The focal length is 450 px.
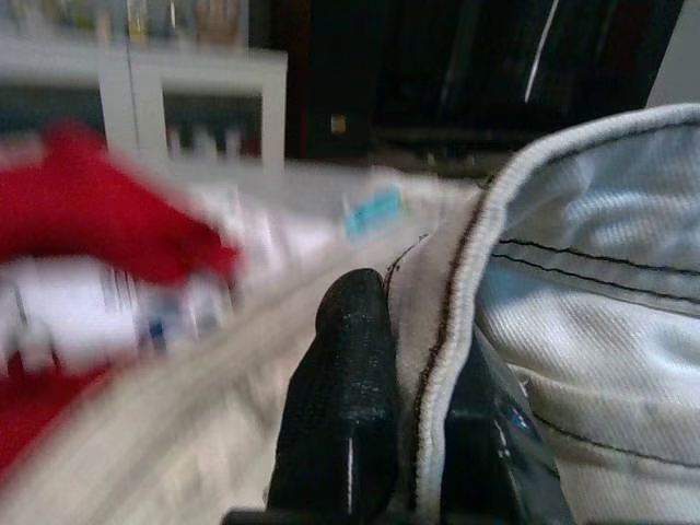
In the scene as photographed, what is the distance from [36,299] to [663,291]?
0.255 meters

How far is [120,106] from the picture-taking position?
3.089 ft

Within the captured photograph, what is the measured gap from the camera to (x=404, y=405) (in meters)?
0.060

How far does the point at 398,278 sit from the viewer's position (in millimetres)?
75

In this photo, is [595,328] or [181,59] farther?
[181,59]

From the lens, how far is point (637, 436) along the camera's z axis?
3.15 inches

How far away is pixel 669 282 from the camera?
0.088 metres

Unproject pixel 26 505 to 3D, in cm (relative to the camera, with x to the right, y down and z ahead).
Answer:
(-11.7, 8.4, 16.2)

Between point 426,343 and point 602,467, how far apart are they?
49 millimetres

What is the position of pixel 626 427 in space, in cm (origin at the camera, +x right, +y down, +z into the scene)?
(5.0, 2.8, 8.1)

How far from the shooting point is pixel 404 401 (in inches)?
2.39

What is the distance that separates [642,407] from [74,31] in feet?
4.383

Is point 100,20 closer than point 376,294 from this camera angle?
No

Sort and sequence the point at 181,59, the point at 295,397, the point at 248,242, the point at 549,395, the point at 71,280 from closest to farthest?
the point at 295,397 < the point at 549,395 < the point at 71,280 < the point at 248,242 < the point at 181,59

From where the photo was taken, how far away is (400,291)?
0.073m

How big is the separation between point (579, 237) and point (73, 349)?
0.226 meters

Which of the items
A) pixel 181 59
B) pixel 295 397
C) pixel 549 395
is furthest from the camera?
pixel 181 59

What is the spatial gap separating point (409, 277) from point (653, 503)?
6.0cm

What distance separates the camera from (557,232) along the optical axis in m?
0.084

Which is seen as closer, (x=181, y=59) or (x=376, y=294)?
(x=376, y=294)

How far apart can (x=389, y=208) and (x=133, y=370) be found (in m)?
0.361

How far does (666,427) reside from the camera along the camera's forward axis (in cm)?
7.9

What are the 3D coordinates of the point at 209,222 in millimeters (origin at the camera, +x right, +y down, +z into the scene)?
(-84, -29, 260)
